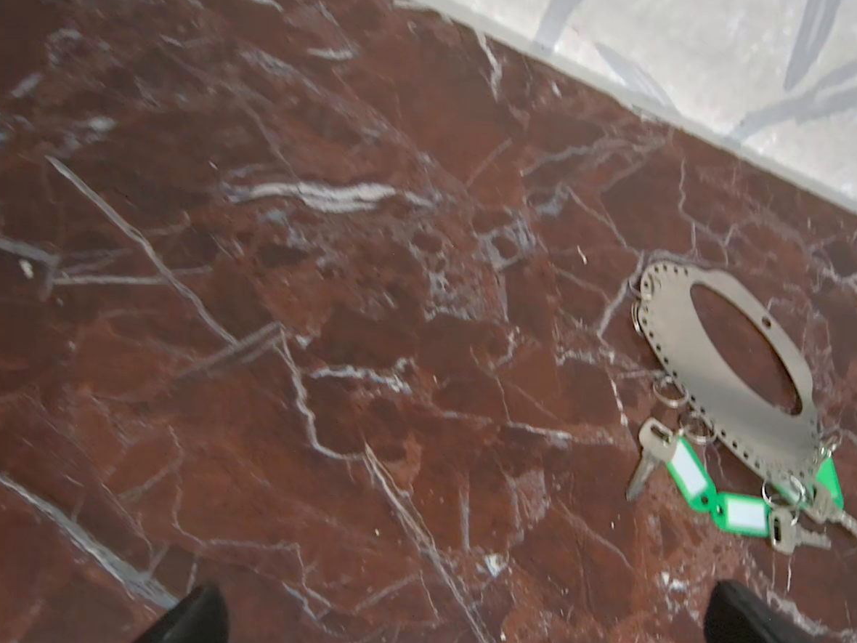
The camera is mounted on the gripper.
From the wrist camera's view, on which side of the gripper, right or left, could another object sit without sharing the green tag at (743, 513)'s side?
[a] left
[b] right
a
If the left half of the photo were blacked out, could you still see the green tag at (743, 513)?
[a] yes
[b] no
a
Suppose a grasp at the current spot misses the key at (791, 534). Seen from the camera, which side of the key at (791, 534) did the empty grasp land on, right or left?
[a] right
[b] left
b
